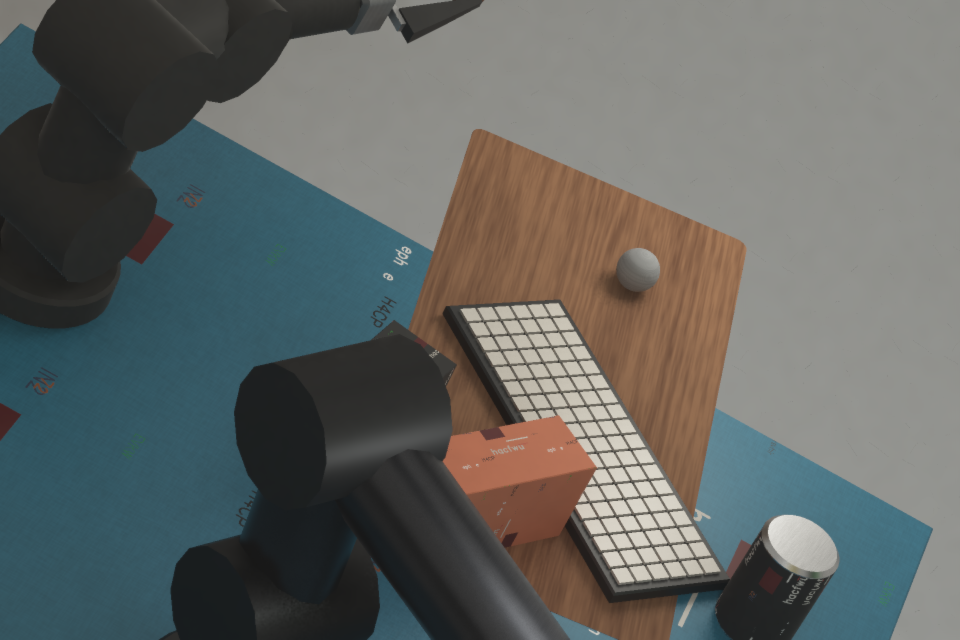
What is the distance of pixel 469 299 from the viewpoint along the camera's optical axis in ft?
10.370

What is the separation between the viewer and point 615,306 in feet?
10.617

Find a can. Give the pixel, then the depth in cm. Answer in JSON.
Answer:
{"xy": [777, 580], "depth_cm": 289.2}

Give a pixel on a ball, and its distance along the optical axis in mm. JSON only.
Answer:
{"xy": [638, 269], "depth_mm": 3234}

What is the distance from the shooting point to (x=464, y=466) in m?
2.846

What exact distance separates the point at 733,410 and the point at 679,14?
0.839 meters

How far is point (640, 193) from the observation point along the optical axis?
14.821ft

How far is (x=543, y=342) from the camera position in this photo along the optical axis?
312.7cm

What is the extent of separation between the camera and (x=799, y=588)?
2.892 meters

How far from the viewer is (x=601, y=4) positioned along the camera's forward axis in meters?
4.818

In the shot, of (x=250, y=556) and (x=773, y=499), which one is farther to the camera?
(x=773, y=499)

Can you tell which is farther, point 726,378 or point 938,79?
point 938,79

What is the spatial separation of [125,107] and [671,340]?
2.305 ft

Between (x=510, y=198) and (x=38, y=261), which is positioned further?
(x=510, y=198)

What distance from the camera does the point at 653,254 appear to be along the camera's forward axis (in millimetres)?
3251

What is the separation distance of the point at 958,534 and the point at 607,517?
1.350 metres

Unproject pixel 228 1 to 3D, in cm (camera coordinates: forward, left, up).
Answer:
(296.5, 22.3, 28.3)

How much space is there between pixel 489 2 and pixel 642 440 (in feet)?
5.681

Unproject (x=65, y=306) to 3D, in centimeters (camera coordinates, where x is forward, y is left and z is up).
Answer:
(289.8, 36.0, 1.2)
